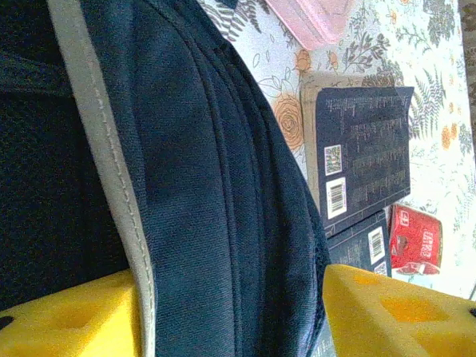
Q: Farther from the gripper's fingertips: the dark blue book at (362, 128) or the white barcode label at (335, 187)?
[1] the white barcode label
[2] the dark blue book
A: [2] the dark blue book
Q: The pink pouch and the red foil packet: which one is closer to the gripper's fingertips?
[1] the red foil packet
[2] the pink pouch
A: [2] the pink pouch
